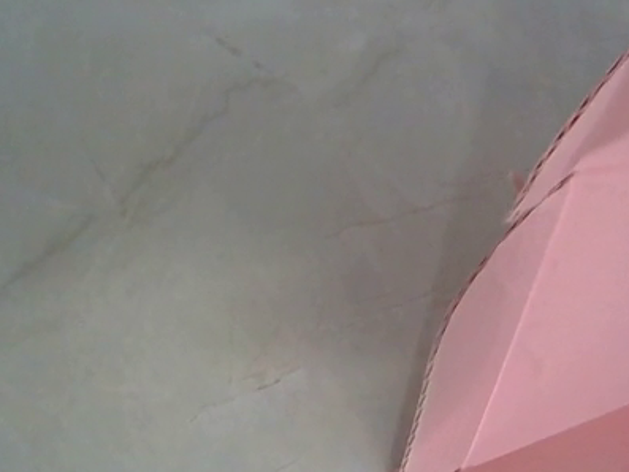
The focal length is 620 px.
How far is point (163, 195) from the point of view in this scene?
20.3 centimetres

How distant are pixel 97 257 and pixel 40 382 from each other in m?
0.04

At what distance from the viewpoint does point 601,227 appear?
14.0cm

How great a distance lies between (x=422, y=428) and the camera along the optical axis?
14.9cm

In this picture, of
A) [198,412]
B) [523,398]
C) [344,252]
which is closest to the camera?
[523,398]

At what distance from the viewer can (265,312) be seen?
20.8 centimetres

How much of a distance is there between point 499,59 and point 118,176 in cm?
16.4

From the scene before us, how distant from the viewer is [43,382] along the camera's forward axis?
180mm

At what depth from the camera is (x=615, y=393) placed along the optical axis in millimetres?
197

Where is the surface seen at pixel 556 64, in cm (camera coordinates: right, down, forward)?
(10.7, -7.6, 27.6)

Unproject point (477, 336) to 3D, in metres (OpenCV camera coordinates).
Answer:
(0.037, 0.023, 0.139)

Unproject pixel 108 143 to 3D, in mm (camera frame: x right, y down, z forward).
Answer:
(-64, -29, 199)

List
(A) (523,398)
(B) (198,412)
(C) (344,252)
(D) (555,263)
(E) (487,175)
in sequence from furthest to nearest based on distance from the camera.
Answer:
(E) (487,175) > (C) (344,252) > (B) (198,412) > (A) (523,398) > (D) (555,263)

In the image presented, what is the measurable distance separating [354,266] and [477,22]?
0.12 m

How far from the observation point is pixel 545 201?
0.12 metres

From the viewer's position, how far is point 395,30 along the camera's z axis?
24.6 cm

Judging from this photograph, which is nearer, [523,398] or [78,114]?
[523,398]

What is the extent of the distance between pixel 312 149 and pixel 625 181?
11.6 cm

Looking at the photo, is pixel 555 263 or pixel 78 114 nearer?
pixel 555 263

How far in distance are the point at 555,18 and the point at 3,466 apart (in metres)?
0.28

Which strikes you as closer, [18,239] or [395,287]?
[18,239]

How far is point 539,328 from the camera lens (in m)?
0.15

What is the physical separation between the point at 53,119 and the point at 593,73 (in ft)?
0.75
